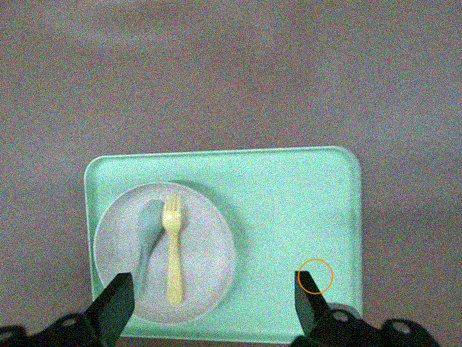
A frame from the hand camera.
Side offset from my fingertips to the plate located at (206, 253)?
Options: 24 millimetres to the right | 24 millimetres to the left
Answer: 24 millimetres to the left
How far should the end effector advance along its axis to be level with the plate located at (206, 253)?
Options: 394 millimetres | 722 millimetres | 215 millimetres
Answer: 215 millimetres
